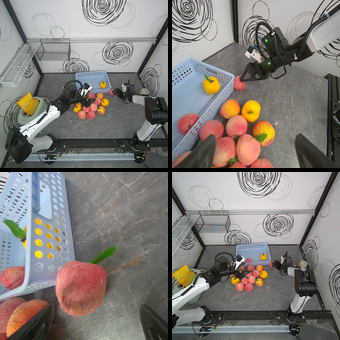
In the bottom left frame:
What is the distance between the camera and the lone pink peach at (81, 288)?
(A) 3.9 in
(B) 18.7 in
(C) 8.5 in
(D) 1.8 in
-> A
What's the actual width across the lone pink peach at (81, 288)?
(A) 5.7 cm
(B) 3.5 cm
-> A
